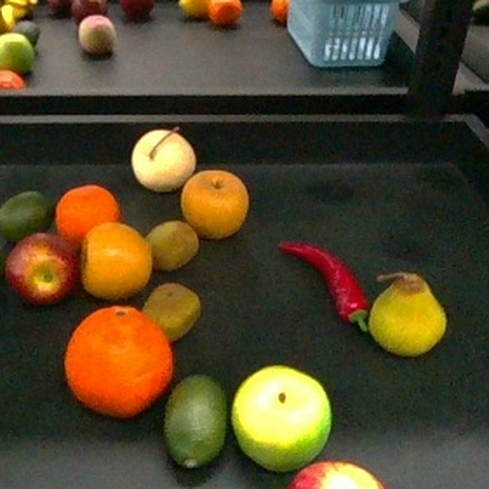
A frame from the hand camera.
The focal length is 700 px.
### Can you estimate how long the dark green fruit is in cm?
Around 7.9 cm long.

### how far is the yellow pear located at (408, 315) from the green apple located at (282, 415) in real life
In cm, please.
Roughly 19.4 cm.

### What does the dark green fruit measure across in cm?
It measures about 5.3 cm.

### Who's closer to the camera, the yellow pear or the green apple?
The green apple is nearer.

### How wide does the hand have to open to take the green apple in cm?
Approximately 8.1 cm.

### Which of the dark green fruit and the red chilli is at the front, depth-wise?
That would be the dark green fruit.

